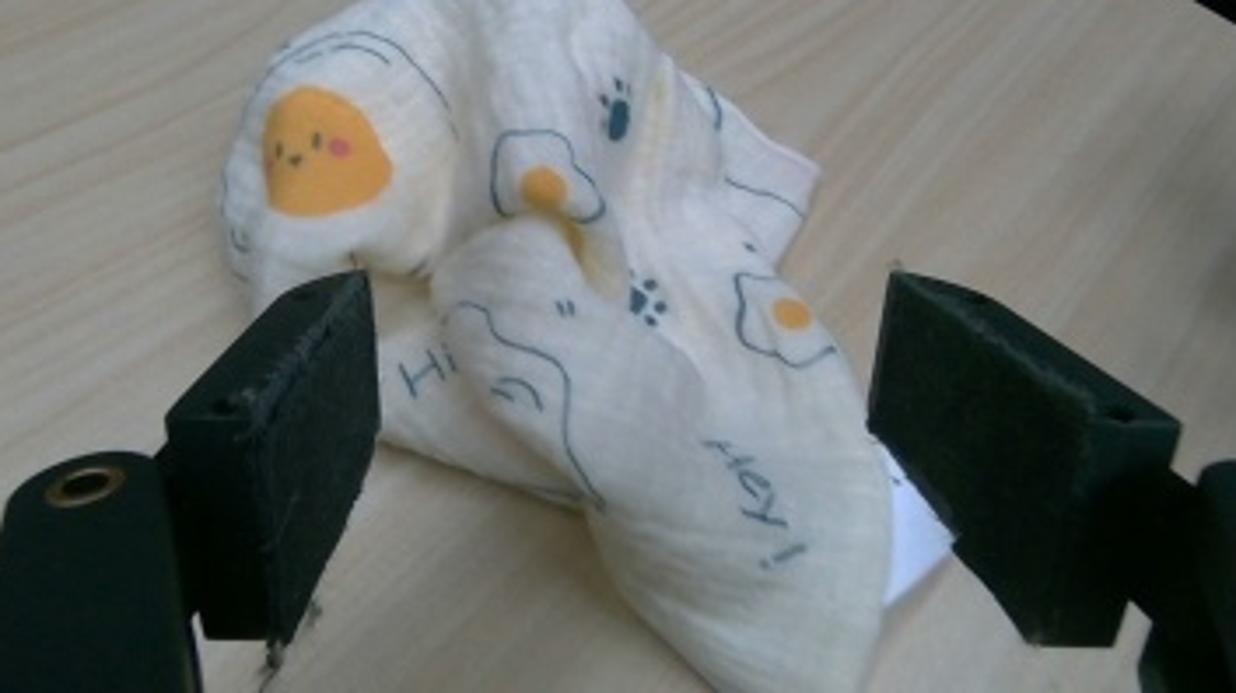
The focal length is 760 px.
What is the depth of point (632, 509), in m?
0.135
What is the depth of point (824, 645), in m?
0.148
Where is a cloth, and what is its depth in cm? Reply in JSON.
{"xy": [484, 152], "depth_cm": 16.4}
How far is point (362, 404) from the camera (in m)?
0.094
